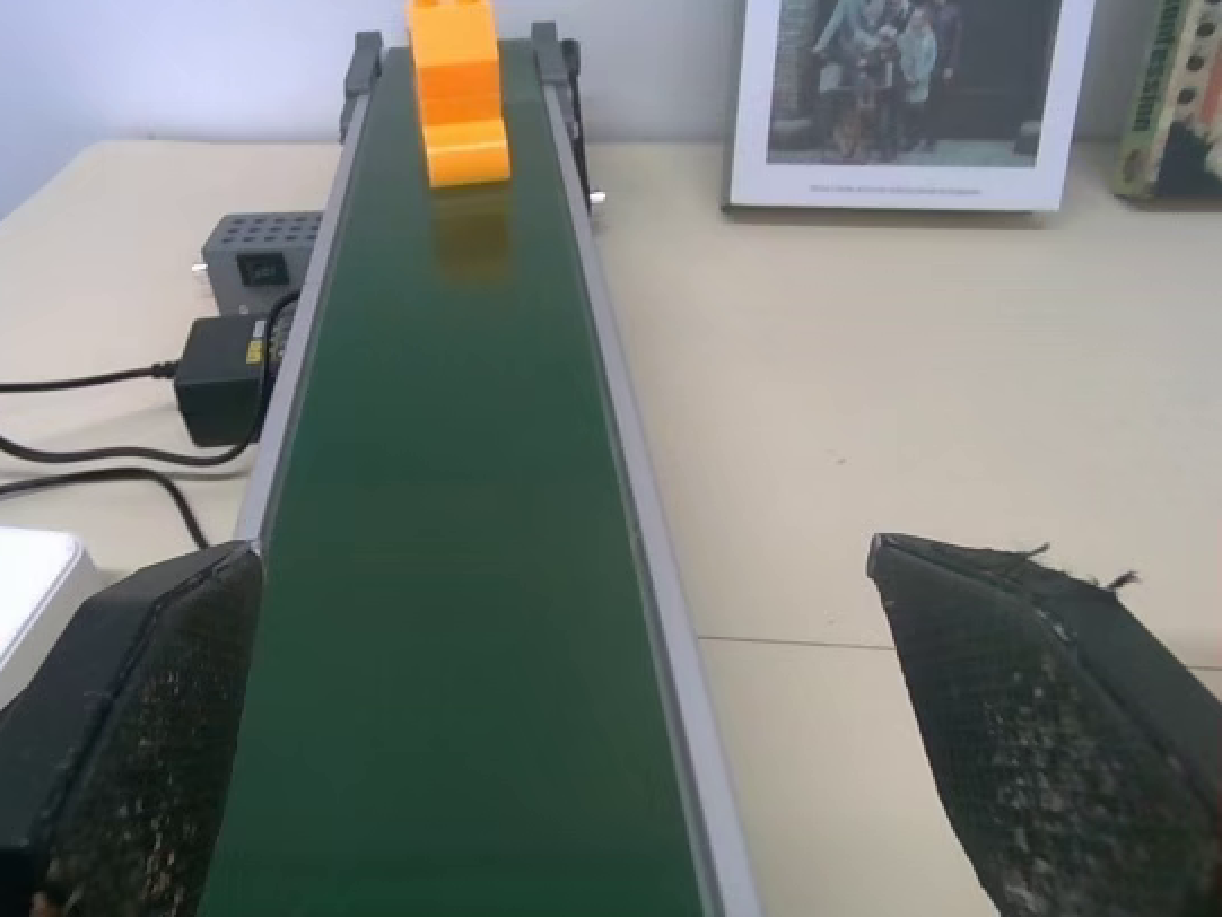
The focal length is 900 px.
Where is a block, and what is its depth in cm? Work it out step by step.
Location: (450, 30)
Edge pixels: (416, 89), (500, 80)
Size in the image = √((500 - 416)² + (89 - 80)²) = 84 px
Actual size ≈ 3.3 cm
Distance from the camera = focal length × actual size / size in the image = 900 × 3.3 / 84 = 35.4 cm
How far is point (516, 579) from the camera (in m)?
0.189
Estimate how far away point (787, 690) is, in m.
0.244
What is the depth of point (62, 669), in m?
0.068
